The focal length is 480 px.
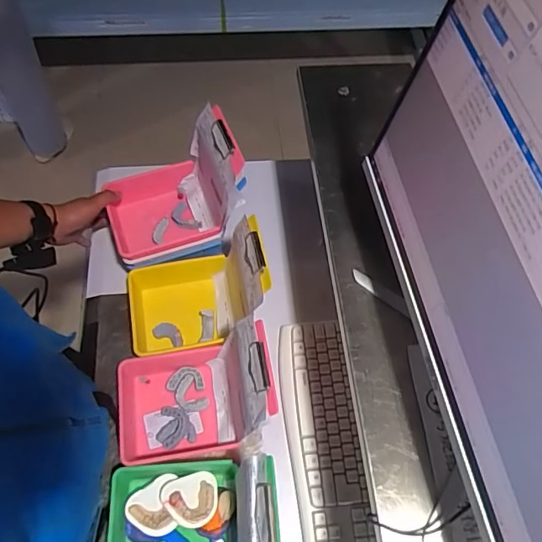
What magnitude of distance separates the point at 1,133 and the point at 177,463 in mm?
1620

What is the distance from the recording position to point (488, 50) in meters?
0.37

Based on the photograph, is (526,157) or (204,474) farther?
(204,474)

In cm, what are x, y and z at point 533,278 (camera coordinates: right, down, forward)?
(18.7, 0.6, 34.2)

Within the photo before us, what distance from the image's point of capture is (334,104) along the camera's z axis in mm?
777

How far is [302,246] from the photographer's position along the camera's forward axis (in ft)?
3.08

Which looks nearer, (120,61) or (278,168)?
(278,168)

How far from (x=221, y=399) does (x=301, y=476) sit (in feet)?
0.55

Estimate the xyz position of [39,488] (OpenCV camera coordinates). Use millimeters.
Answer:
(-186, 175, 384)

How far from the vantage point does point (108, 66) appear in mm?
2297

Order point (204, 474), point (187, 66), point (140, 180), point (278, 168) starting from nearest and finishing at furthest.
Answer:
point (204, 474) → point (140, 180) → point (278, 168) → point (187, 66)

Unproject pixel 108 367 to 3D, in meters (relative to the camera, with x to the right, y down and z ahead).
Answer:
(-0.262, 0.155, 0.772)

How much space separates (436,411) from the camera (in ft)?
1.78

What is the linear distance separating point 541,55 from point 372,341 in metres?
0.35

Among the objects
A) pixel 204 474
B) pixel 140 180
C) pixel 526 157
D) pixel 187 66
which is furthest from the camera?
pixel 187 66

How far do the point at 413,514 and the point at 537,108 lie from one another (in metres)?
0.40

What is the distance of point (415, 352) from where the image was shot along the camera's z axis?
56.8 centimetres

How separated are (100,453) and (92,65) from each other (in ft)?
7.46

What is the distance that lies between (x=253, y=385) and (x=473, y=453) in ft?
0.91

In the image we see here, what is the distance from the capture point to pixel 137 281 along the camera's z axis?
32.46 inches

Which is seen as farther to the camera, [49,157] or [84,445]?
[49,157]

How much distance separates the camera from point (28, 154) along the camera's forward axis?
1819 millimetres

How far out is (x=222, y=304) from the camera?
82.5 cm
